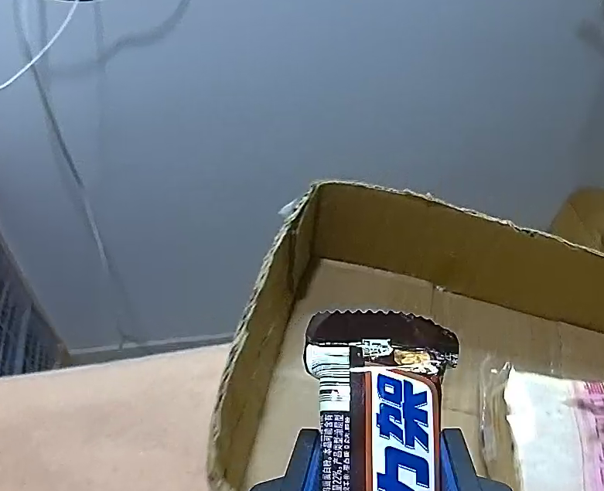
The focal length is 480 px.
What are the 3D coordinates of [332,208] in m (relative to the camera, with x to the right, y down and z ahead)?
(0.016, -0.020, 0.255)

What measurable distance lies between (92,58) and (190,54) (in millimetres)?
117

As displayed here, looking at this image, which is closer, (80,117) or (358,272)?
(358,272)

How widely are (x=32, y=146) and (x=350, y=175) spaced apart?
0.46 metres

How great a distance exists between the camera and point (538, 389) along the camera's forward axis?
0.663 feet

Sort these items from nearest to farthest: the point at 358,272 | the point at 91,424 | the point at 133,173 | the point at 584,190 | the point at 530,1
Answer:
the point at 91,424 < the point at 358,272 < the point at 530,1 < the point at 133,173 < the point at 584,190

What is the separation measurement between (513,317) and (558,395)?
74 millimetres

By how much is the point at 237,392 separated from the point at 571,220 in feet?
2.64

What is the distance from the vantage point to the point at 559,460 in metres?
0.17

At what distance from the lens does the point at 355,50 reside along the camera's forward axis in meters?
0.54

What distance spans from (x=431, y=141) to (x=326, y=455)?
2.041 ft

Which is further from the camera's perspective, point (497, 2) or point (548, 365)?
point (497, 2)

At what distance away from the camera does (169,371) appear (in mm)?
237

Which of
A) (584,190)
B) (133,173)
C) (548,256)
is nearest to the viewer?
(548,256)

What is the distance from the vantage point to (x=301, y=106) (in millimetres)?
590

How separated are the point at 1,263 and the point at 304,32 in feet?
1.81

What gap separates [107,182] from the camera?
24.55 inches

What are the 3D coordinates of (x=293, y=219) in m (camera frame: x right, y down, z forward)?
(-0.004, -0.012, 0.223)

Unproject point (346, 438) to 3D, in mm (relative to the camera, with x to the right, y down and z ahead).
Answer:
(9, 43, 100)

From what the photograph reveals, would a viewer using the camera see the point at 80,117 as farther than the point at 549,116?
No

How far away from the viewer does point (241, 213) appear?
2.351 feet

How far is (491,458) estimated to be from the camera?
0.20 m

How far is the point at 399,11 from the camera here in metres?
0.50
